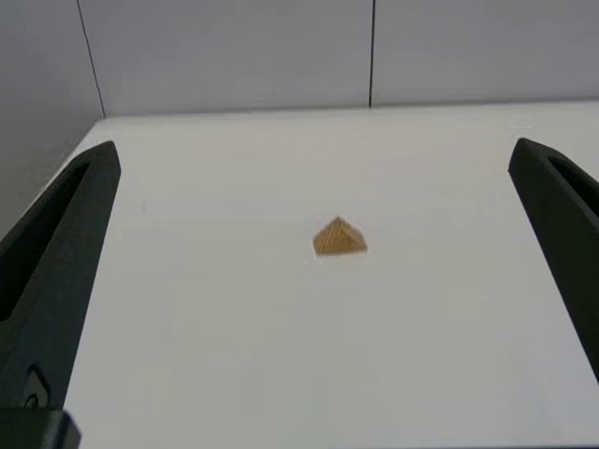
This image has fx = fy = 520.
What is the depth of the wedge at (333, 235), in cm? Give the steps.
Physical size ~ 4.5 cm
Edges: (315, 237), (362, 234)
Apparent size = sqrt((362 - 315)**2 + (237 - 234)**2) = 47 px
Depth = focal length * physical size / apparent size = 520 * 4.5 / 47 = 49.8 cm
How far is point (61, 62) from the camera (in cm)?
74.2
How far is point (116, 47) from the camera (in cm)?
72.7
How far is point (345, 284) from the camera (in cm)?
44.7
